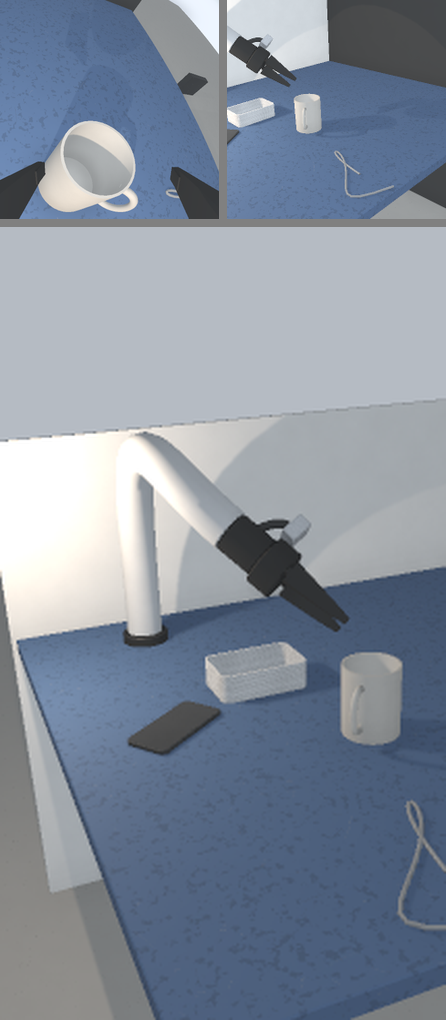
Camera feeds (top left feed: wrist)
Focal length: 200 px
Q: The mug left of the gripper? (Y/N)
A: Y
Q: How far must the end effector move forward until its tips are level with the mug?
A: To be level with the mug, the gripper must still advance 15.6 cm.
